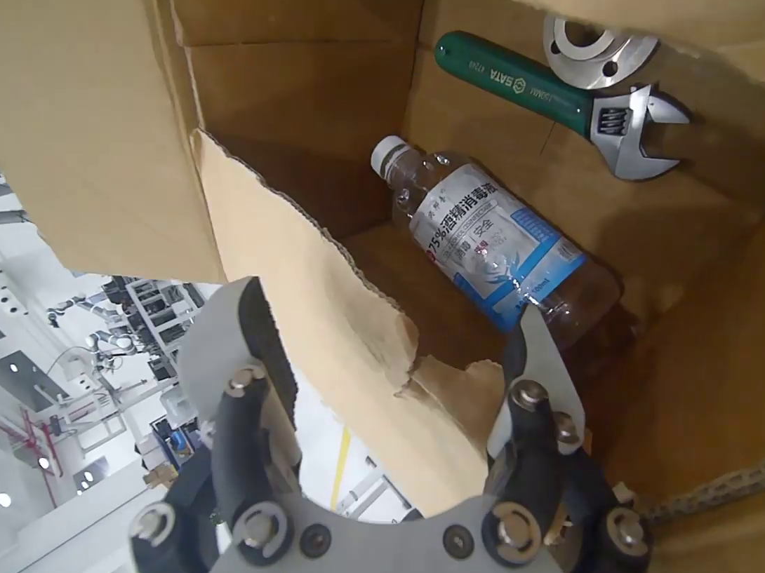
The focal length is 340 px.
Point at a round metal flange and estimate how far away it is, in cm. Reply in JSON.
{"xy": [603, 61], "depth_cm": 15.2}
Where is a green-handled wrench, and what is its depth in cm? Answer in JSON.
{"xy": [613, 123], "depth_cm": 16.3}
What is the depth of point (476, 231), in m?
0.200
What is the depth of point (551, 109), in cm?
18.0
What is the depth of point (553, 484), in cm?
6.9
